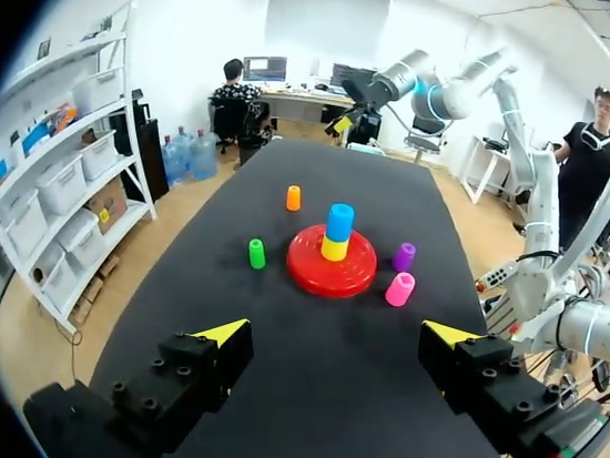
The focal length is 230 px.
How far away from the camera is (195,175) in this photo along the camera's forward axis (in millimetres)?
1947

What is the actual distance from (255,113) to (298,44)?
4.130 feet

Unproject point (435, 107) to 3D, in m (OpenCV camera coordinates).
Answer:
(0.316, -0.316, 0.464)

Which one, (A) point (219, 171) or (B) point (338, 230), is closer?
(B) point (338, 230)

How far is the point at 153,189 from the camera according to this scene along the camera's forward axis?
161.4 cm

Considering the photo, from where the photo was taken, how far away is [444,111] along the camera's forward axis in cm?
44.6

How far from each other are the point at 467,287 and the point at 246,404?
1.587 feet

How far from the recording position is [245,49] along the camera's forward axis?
7.626 ft

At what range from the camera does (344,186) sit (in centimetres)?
69.5

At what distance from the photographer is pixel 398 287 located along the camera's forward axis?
356mm

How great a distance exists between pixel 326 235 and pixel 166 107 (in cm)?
226.1

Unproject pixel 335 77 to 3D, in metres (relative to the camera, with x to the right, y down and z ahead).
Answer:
(0.295, -1.769, 2.286)

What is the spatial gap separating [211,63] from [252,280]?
2.682 m

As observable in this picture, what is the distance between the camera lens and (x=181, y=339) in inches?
2.90

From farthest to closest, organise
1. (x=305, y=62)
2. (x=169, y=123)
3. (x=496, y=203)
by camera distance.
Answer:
1. (x=305, y=62)
2. (x=496, y=203)
3. (x=169, y=123)

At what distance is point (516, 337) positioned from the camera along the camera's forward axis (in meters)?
0.318

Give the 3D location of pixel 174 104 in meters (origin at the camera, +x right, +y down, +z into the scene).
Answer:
(-1.329, -1.223, 1.817)

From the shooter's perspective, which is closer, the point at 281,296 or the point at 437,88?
the point at 281,296

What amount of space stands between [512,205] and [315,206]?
295.4 cm

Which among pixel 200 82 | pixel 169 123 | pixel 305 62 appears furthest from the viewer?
pixel 305 62

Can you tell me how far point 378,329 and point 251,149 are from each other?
6.345 ft

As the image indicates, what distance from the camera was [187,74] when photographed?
5.856ft

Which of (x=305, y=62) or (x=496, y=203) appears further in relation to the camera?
(x=305, y=62)
